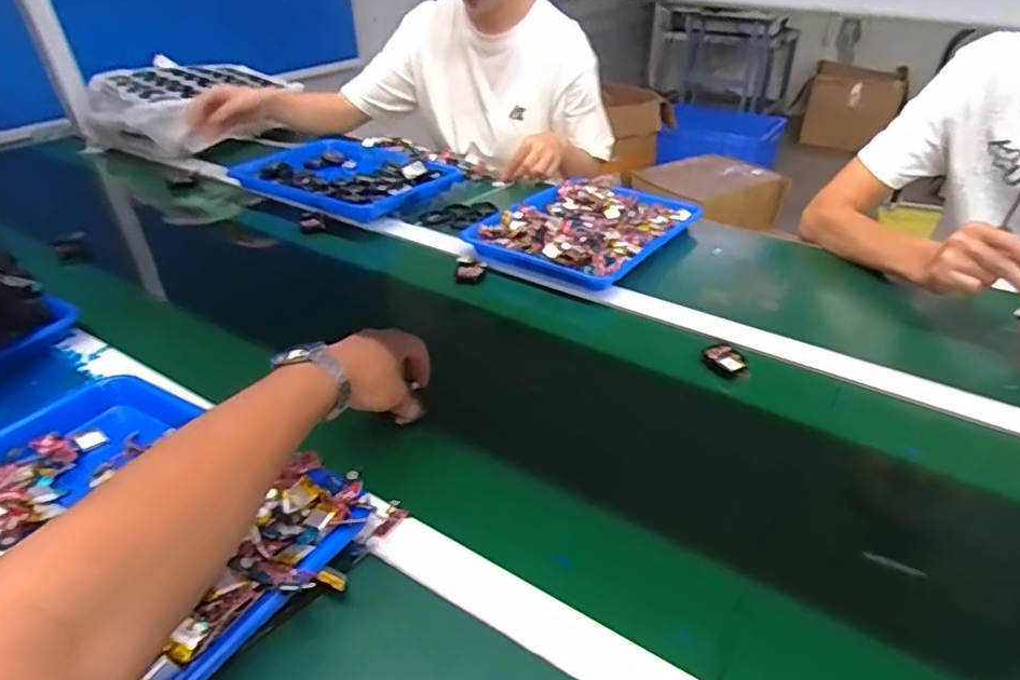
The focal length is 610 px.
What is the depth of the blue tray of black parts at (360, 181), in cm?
106.8
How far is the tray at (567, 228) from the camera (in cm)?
92.4
